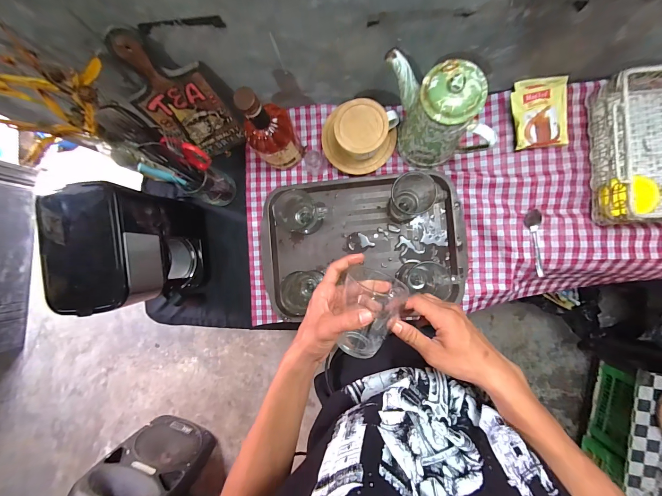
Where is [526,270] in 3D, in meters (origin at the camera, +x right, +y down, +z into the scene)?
(0.392, 0.046, 0.571)

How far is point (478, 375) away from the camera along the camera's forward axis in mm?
307

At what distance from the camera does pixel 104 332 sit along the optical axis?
1368mm

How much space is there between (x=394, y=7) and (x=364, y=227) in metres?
0.372

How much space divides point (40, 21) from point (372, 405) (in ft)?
2.180

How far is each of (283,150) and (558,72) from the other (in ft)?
1.720

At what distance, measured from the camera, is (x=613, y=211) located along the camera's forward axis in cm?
49.8

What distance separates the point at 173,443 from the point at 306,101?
1.415 meters

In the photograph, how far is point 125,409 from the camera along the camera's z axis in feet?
4.232

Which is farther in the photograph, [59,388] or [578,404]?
[59,388]

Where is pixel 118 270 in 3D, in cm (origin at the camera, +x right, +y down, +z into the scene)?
(-31.1, 3.3, 41.5)

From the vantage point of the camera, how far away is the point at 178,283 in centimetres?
60.5

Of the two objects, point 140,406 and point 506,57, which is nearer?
point 506,57

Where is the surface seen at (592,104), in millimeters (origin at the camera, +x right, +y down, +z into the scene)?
(483, -266, 526)

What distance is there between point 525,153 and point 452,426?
0.518 metres

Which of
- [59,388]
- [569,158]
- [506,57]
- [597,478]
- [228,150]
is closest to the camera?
[597,478]

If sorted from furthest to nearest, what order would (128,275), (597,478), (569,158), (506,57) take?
1. (569,158)
2. (506,57)
3. (128,275)
4. (597,478)

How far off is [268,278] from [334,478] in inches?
17.51

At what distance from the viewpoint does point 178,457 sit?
3.647ft

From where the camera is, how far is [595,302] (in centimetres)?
102.3

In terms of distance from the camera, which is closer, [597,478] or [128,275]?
[597,478]

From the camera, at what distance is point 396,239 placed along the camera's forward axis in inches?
24.48

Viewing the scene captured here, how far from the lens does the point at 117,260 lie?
16.42 inches
